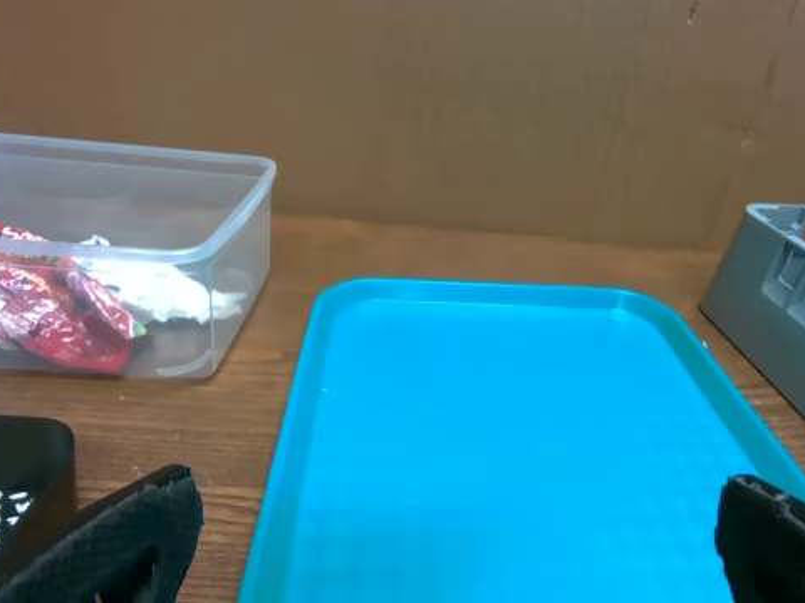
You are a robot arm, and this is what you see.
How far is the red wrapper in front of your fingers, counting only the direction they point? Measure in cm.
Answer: 20.4
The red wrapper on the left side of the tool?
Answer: yes
